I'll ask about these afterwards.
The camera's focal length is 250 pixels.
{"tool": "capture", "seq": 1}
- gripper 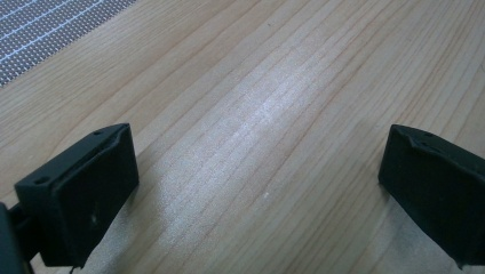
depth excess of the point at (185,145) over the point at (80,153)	37 mm
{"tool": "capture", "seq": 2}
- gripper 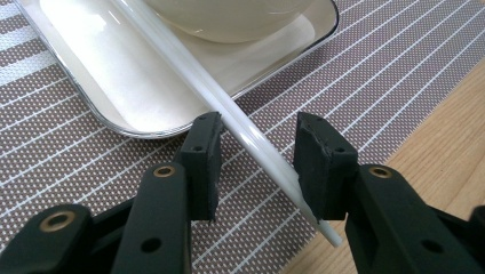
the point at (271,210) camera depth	112 mm
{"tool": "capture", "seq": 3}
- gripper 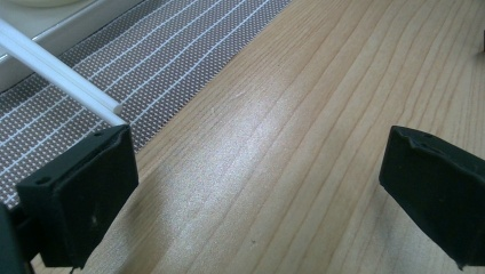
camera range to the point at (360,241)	95 mm
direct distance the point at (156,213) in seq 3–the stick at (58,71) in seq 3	68 mm
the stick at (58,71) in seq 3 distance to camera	98 mm
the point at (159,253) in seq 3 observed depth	91 mm
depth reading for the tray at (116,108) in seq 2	120 mm
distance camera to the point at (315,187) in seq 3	105 mm
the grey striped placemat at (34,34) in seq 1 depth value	120 mm
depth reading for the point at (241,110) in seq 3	123 mm
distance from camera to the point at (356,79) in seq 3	135 mm
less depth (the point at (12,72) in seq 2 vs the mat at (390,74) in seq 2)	the point at (12,72) in seq 2
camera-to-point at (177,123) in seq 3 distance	118 mm
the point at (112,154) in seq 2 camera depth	114 mm
